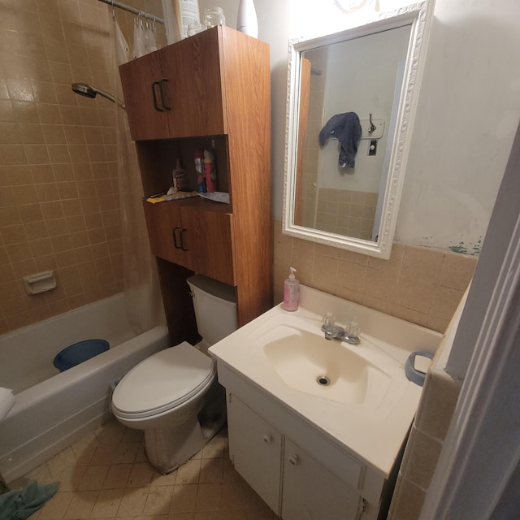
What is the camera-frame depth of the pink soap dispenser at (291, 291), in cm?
116.7
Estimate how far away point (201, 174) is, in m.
1.30
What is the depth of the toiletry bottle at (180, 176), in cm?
141.1
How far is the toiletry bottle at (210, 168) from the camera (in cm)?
128.5
